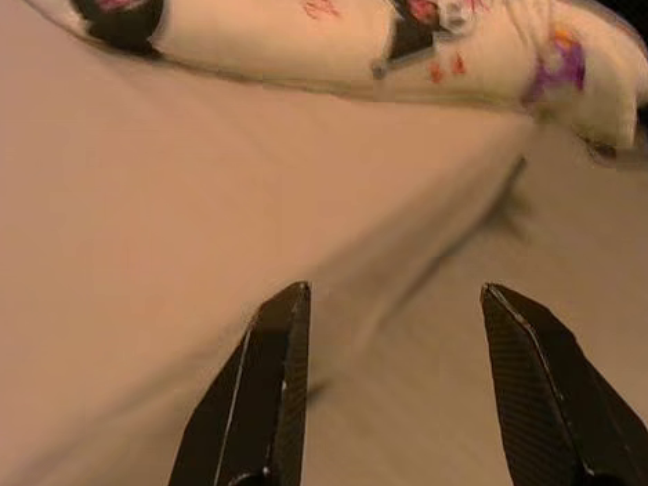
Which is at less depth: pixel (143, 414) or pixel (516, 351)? pixel (516, 351)
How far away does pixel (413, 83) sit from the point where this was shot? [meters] 0.78
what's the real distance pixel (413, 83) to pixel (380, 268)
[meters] 0.28
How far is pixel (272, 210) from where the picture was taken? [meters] 0.58
